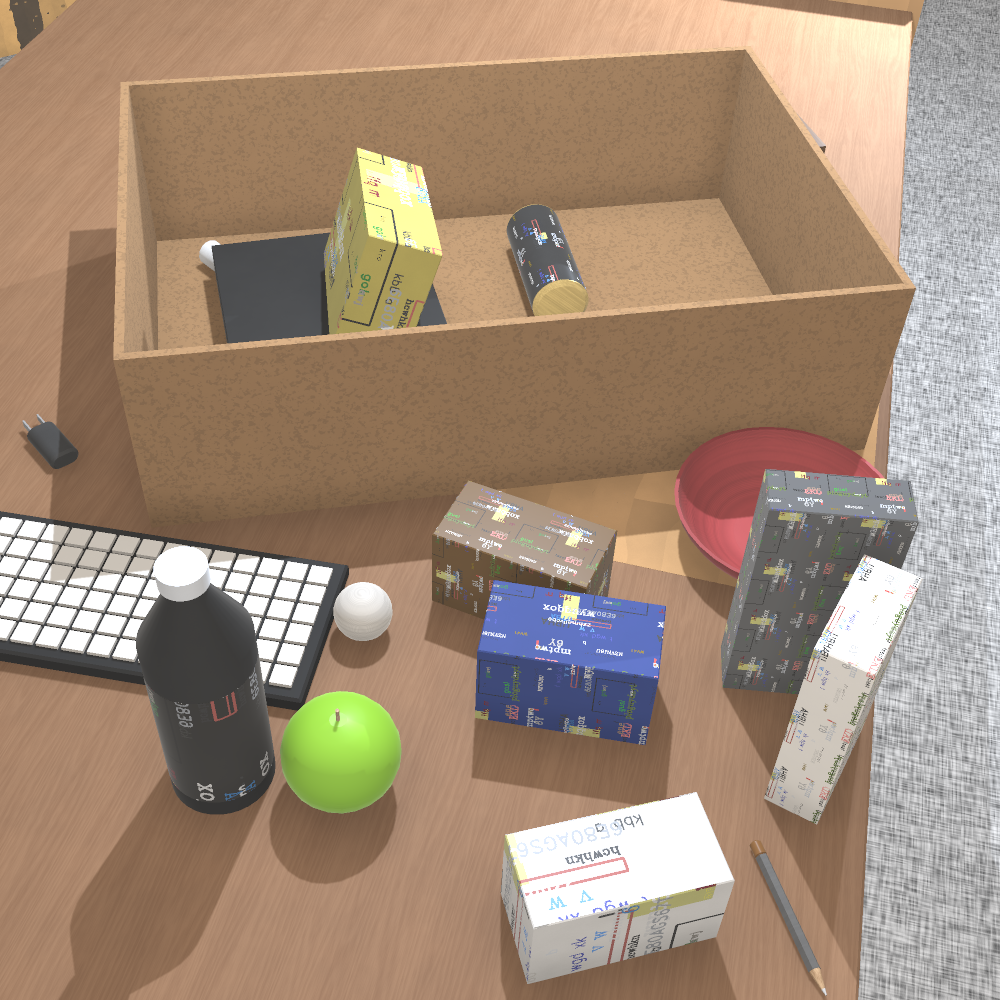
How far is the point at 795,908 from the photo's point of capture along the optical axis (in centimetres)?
81.8

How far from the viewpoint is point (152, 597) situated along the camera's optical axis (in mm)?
955

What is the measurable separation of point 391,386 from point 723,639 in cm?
30.8

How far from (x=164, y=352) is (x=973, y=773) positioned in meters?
1.240

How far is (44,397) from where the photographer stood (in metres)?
1.130

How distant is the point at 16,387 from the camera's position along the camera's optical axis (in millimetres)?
1138

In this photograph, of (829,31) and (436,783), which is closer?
(436,783)

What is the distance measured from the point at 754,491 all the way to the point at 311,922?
0.501 meters

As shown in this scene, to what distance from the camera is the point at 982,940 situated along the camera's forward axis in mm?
1527

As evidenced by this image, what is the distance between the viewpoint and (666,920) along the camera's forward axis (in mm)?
765

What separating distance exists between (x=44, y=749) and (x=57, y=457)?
27.6 cm

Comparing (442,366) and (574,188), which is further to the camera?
(574,188)

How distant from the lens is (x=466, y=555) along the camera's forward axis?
0.930 m

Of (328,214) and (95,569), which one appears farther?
(328,214)

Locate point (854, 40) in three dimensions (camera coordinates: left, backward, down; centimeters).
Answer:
(-45.3, -166.3, -58.8)

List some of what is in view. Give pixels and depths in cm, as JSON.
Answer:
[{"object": "plug", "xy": [51, 444], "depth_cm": 106.6}]

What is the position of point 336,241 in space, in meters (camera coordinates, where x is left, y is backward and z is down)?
(0.142, -1.131, -0.225)

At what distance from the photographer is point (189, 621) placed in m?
0.737
